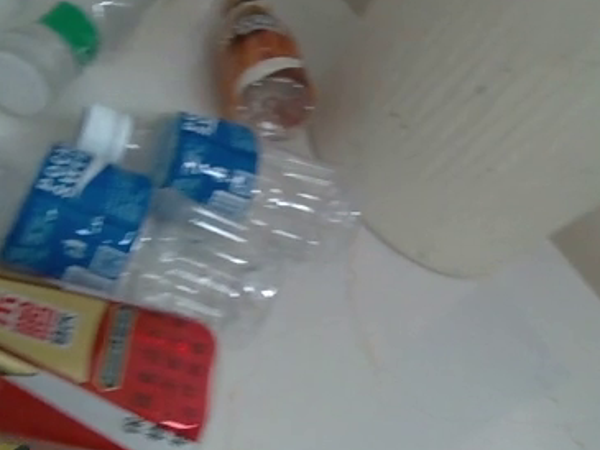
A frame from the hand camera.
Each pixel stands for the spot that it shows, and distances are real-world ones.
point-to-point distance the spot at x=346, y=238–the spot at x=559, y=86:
0.174 m
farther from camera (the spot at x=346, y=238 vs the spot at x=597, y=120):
the spot at x=346, y=238
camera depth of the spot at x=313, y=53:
0.576 m
